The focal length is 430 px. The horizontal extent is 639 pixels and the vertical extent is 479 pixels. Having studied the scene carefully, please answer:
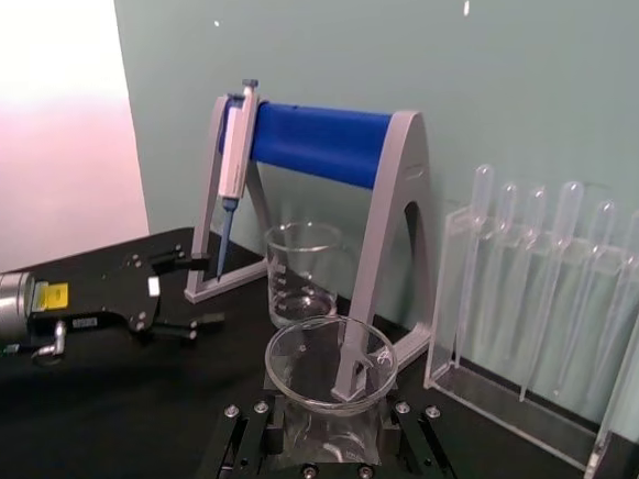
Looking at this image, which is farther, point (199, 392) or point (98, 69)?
point (98, 69)

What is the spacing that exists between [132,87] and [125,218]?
0.312 metres

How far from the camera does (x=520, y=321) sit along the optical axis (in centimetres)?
42.7

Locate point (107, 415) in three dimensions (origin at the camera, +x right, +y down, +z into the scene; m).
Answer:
(-0.198, 0.165, 0.397)

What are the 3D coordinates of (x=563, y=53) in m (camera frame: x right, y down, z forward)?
(0.195, -0.149, 0.347)

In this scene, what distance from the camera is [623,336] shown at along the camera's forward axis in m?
0.367

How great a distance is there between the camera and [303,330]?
0.164 meters

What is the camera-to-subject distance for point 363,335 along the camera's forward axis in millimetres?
164

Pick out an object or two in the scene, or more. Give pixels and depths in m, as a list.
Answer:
- pipette [234,160]: 0.495 m

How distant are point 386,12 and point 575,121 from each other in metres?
0.221

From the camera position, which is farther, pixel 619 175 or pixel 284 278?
pixel 284 278

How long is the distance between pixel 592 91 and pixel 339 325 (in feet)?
1.012

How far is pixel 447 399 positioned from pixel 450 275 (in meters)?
0.127

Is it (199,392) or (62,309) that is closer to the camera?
(62,309)

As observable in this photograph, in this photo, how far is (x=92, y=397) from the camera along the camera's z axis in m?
0.419

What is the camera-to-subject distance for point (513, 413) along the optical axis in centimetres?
40.9

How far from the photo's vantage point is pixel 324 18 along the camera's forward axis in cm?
51.1

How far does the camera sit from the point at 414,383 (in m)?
0.448
